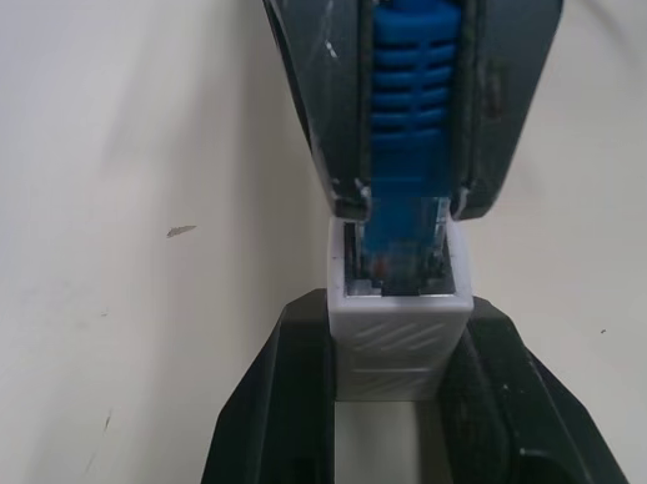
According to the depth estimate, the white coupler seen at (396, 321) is 3 inches from the camera.
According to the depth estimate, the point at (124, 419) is 4 inches from the camera.
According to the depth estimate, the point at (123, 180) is 5 inches from the camera.
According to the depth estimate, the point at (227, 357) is 4 inches from the camera.
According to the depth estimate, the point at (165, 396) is 4 inches from the camera.
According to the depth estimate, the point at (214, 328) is 4 inches from the camera.
